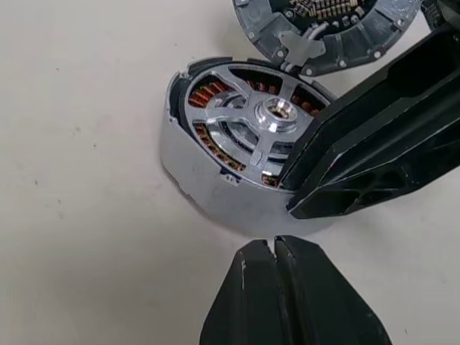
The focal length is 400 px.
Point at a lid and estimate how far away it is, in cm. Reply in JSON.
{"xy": [320, 17], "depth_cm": 16.4}
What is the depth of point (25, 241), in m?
0.130
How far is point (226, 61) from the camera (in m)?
0.175
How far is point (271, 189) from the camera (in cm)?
14.4
